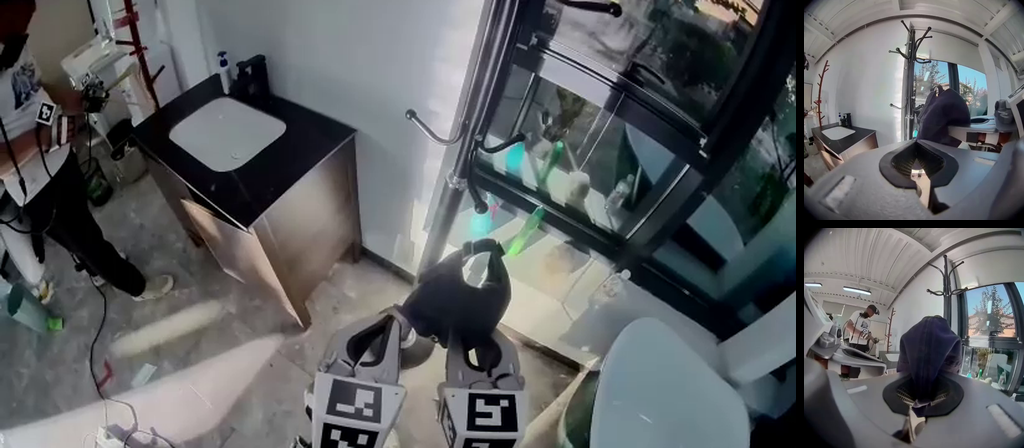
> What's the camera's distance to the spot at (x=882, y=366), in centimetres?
12.0cm.
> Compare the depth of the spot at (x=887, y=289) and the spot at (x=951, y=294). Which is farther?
The spot at (x=887, y=289).
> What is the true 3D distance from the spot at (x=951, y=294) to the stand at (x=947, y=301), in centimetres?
6.2cm.
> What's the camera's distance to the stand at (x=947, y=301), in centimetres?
32.6cm.
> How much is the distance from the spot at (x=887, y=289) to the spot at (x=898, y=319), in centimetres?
147.8cm.
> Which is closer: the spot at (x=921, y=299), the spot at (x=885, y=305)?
The spot at (x=921, y=299).
